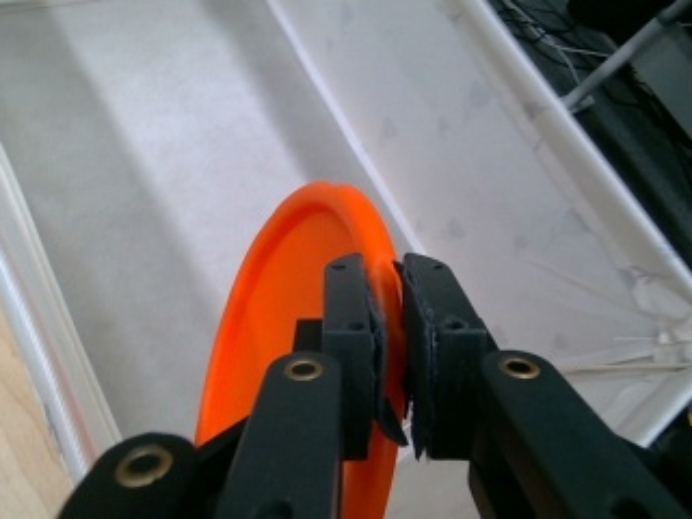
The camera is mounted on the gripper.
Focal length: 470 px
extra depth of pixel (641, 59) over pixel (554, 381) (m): 1.29
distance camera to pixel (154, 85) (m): 0.39
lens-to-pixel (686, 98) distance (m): 1.31
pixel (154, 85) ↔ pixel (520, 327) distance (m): 0.35
